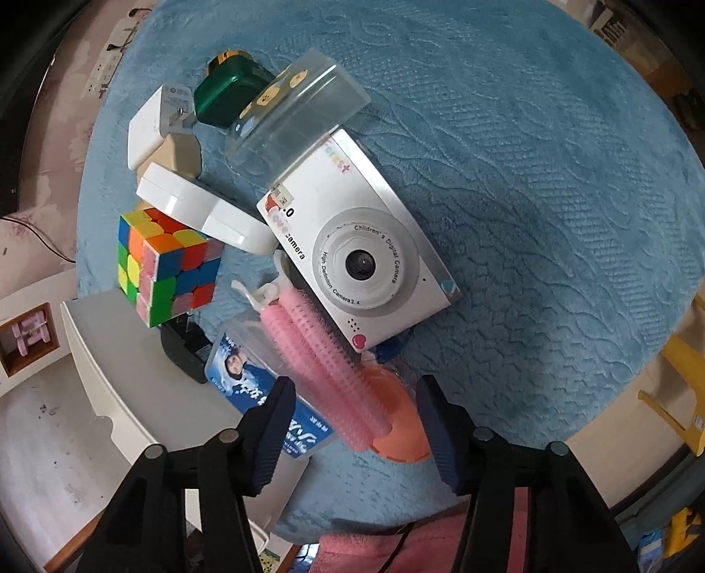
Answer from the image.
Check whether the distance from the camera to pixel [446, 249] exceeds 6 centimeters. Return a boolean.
True

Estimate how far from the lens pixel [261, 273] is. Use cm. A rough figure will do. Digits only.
16

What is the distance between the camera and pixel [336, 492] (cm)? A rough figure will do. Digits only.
21

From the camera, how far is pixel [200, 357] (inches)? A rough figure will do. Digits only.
8

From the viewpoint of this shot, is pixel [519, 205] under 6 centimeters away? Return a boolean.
False

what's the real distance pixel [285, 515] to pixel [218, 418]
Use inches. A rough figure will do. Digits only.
7

